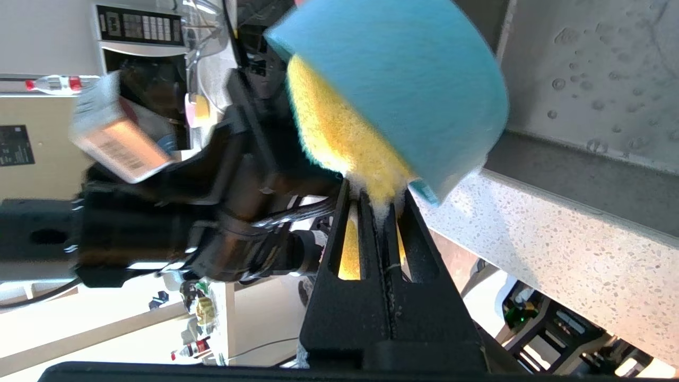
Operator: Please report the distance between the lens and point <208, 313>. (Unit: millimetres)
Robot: 1592 mm
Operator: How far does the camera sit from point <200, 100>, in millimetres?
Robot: 1178 mm
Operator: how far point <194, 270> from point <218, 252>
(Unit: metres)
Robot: 0.031 m
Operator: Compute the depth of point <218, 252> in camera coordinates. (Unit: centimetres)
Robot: 24.3 cm
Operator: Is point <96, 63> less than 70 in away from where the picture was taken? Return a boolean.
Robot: true
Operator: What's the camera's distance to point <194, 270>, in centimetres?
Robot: 25.6 cm
